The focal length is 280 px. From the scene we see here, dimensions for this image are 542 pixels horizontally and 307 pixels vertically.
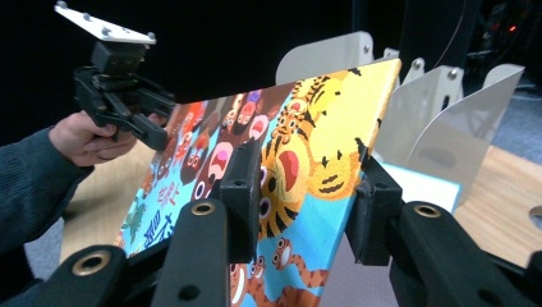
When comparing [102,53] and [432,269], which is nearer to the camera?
[432,269]

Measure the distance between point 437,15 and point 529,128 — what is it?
2.326ft

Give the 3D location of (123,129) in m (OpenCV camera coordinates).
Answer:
(-0.150, -0.024, 0.283)

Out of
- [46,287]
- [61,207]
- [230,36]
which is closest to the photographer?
[46,287]

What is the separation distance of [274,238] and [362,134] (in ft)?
0.146

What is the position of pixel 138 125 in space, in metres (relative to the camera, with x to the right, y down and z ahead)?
(-0.130, -0.027, 0.274)

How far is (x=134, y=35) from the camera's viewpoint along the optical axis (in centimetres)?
29.7

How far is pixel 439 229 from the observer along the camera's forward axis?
62 mm

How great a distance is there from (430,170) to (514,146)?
4.648 feet

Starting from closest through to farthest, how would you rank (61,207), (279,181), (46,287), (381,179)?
1. (46,287)
2. (381,179)
3. (279,181)
4. (61,207)

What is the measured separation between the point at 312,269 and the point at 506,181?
405mm

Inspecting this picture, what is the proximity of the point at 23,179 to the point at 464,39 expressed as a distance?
1.645 m

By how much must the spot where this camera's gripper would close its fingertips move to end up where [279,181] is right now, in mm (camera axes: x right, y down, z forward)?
(-6, 4, -7)

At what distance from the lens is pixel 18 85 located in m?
0.828

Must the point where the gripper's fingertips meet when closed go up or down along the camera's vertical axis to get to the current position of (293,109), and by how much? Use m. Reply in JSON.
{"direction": "up", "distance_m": 0.025}

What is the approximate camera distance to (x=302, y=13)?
3.951 feet

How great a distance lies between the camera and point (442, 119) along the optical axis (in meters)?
0.209

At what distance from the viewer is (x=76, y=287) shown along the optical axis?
47 mm

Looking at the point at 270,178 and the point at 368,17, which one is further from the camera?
the point at 368,17

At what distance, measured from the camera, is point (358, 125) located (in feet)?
0.276

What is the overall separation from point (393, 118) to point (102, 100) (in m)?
0.305

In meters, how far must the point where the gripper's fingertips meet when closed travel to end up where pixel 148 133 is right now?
0.206

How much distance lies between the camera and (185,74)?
105.7 centimetres

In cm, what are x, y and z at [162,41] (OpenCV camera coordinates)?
(-37.4, -38.9, 96.3)

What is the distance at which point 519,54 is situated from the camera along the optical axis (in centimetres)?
160.5

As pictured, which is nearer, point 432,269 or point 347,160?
point 432,269

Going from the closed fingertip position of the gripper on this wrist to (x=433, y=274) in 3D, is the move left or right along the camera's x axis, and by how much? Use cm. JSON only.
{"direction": "right", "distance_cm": 2.2}
